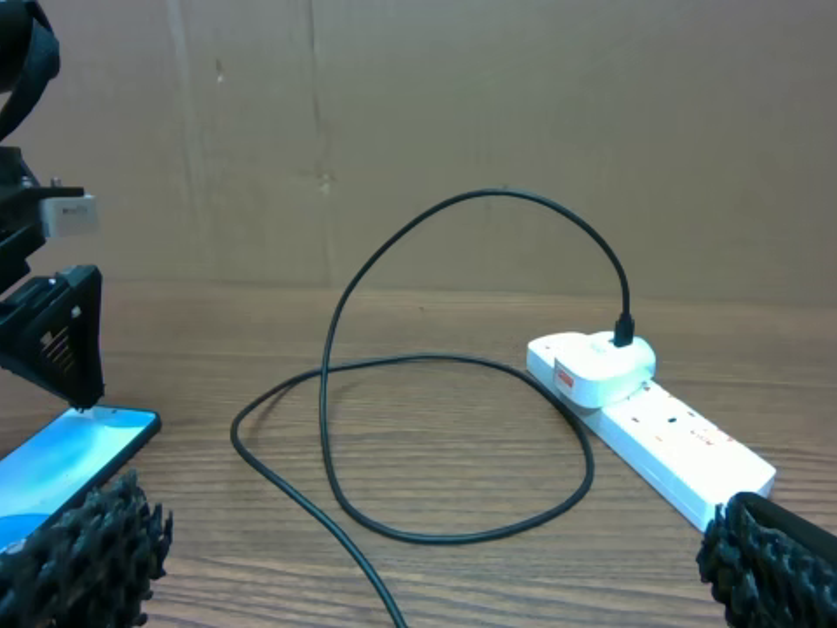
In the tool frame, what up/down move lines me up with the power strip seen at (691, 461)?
15.3 centimetres down
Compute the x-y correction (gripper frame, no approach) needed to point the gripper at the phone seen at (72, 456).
24.9 centimetres left, then 16.9 centimetres down
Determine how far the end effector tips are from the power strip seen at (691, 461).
29.2 centimetres
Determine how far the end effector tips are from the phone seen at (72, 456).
37.4 centimetres
